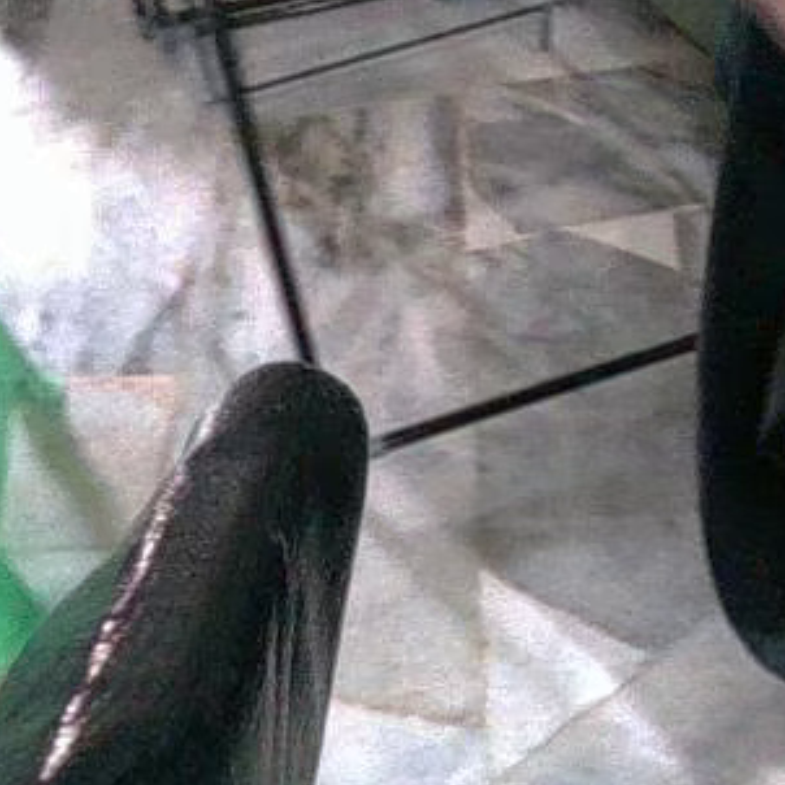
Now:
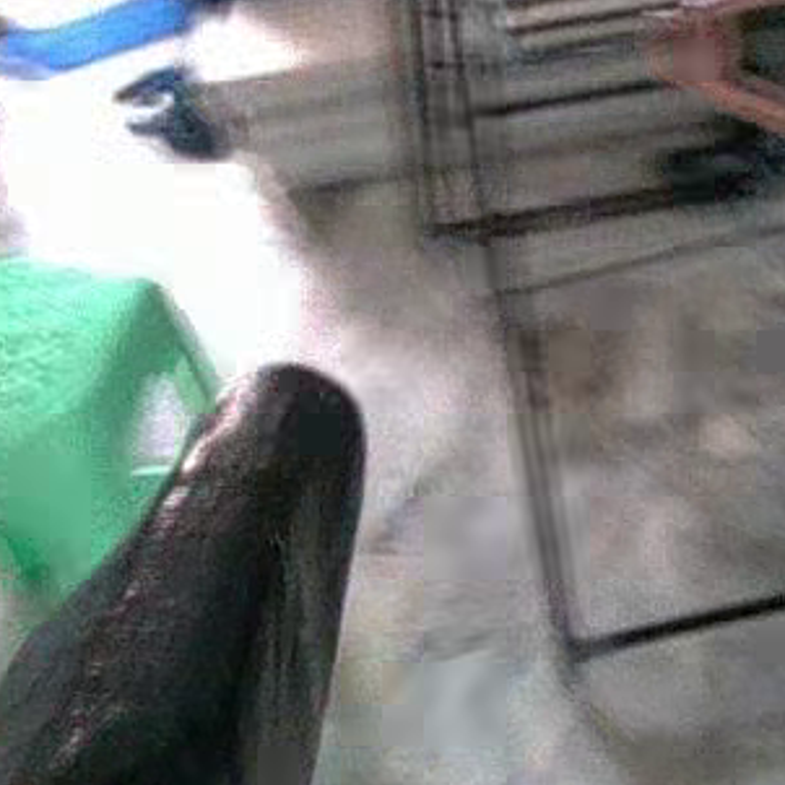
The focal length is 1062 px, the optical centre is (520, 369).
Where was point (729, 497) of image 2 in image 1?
[491, 291]
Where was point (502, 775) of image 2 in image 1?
hidden
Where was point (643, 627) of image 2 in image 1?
[412, 426]
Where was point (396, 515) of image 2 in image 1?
[147, 334]
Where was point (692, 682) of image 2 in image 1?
[462, 475]
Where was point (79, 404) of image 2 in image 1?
out of view
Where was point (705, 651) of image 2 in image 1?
[473, 444]
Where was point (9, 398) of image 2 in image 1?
out of view
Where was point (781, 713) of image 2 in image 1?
[548, 495]
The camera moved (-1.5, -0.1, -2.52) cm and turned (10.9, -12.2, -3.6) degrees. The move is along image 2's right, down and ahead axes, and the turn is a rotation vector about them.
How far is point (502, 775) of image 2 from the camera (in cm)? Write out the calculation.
Same point in image 1: hidden, so can't triangulate
Depth by eye ≈ 90.5 cm
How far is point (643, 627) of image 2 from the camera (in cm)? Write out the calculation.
Same point in image 1: (412, 426)
Lens distortion: small
Without the rotation = (412, 426) rotated by (-10.9, 12.2, 3.6) degrees = (630, 634)
Parallax in x = 630 - 643 = -13 px
Pixels from centre = 630 - 520 = 110 px
Depth = (focal length * move right - pixels from centre * move ahead) / parallax = (1062 * (-1.5) - 110 * (-2.52)) / (-13) = (-1593 - (-277.2)) / (-13) = -1315.8 / (-13) = 101.2 cm
